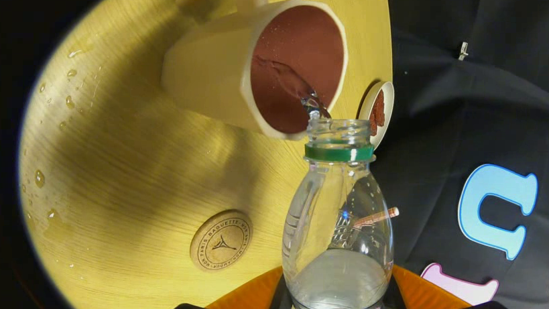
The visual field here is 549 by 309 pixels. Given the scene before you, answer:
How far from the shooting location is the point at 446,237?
40.0cm

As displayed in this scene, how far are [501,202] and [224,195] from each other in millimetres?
696

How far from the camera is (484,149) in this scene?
0.448 meters

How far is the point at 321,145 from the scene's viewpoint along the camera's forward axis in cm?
9.6

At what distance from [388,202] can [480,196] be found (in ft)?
0.929

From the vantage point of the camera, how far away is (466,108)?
54.3 cm

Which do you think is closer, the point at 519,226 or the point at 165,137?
the point at 165,137

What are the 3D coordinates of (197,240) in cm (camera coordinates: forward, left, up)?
(24.5, 10.4, -11.5)

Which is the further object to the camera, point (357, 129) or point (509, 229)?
point (509, 229)

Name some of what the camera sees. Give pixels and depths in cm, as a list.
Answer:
- bottle (336, 240): 8.7 cm

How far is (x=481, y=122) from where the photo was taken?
49.0cm

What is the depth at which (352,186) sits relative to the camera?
9.0 cm

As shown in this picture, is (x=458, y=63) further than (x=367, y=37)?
Yes

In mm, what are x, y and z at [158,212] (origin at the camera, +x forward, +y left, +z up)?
(199, 126, -62)

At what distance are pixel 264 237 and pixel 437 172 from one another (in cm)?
51.5

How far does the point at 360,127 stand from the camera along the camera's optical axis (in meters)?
0.091

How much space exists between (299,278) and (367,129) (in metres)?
0.091

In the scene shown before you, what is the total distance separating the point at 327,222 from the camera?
90 mm
